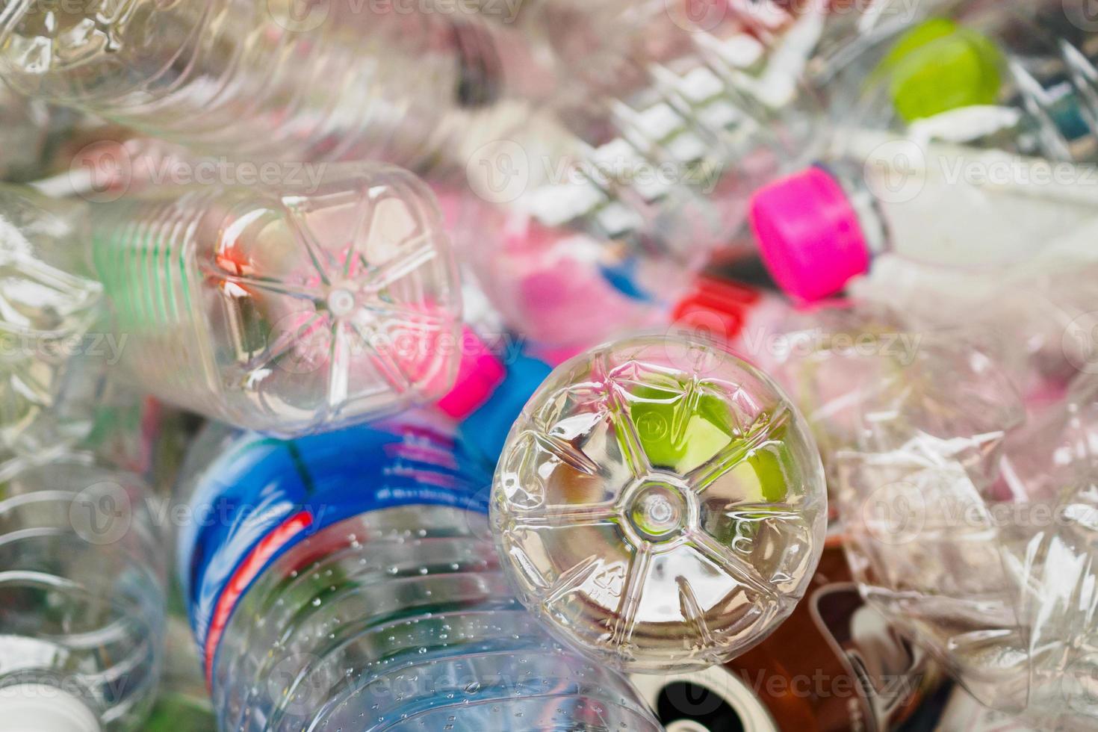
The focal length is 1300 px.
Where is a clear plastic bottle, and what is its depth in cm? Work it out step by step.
Location: (284, 296)
Edges: (103, 287), (459, 310)
Apparent size = sqrt((459 - 103)**2 + (310 - 287)**2) = 357 px
True size ~ 7.9 cm
Distance from the camera = focal length * true size / apparent size = 1300 * 7.9 / 357 = 28.8 cm
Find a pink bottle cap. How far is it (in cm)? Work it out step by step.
Location: (808, 234)
Edges: (783, 179), (836, 292)
Apparent size = sqrt((836 - 783)**2 + (292 - 179)**2) = 125 px
True size ~ 2.9 cm
Distance from the camera = focal length * true size / apparent size = 1300 * 2.9 / 125 = 30.2 cm
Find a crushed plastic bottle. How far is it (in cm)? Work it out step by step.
Location: (660, 505)
Edges: (588, 353), (733, 653)
Apparent size = sqrt((733 - 588)**2 + (653 - 353)**2) = 333 px
True size ~ 6.6 cm
Distance from the camera = focal length * true size / apparent size = 1300 * 6.6 / 333 = 25.8 cm
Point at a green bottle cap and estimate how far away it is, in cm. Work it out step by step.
Location: (941, 69)
Edges: (888, 79), (1002, 60)
Apparent size = sqrt((1002 - 888)**2 + (79 - 60)**2) = 116 px
True size ~ 2.9 cm
Distance from the camera = focal length * true size / apparent size = 1300 * 2.9 / 116 = 32.5 cm
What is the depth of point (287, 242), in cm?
28.4
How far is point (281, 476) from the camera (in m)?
0.296
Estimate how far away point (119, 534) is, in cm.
33.5
